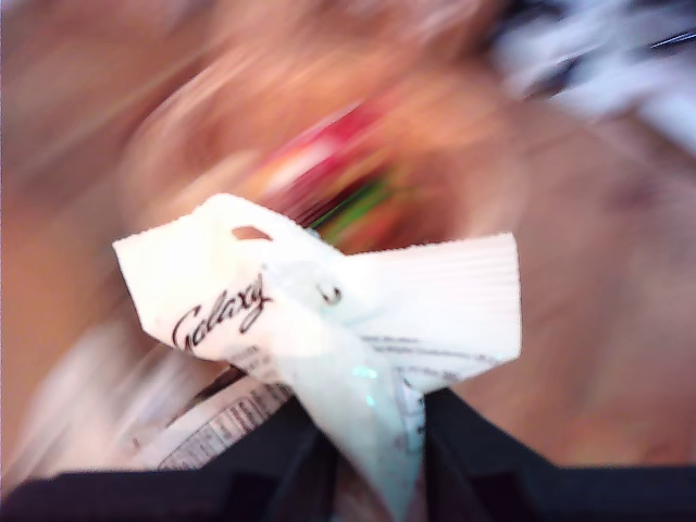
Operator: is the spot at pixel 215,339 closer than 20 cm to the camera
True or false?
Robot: True.
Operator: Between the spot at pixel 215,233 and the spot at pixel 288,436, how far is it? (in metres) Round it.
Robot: Around 0.04 m.
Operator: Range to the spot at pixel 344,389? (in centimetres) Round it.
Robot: That's 8 cm.
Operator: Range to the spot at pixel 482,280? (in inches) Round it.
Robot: Approximately 3 in.
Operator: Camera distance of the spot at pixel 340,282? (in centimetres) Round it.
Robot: The depth is 9 cm.
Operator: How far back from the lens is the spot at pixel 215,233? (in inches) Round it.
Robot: Maybe 4 in.
